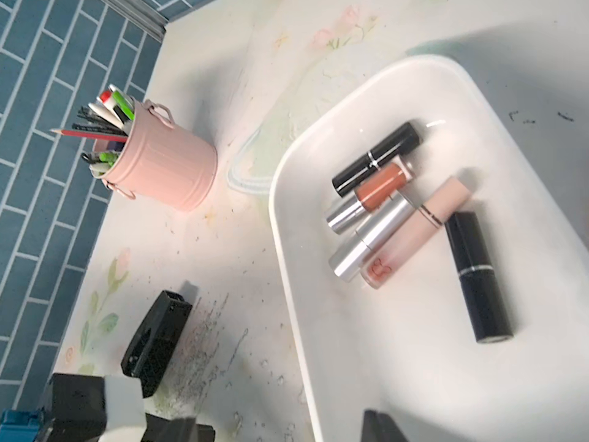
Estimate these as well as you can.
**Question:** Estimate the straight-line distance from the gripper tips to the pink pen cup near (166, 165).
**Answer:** 40.4cm.

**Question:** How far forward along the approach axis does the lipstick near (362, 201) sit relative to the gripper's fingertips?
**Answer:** 22.8cm.

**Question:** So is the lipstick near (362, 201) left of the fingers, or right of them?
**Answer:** Right.

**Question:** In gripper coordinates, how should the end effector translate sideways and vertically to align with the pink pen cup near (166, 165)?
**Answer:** Left by 12.0cm, then down by 9.5cm.

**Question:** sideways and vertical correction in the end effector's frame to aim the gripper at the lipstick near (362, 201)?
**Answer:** Right by 7.2cm, then down by 6.2cm.

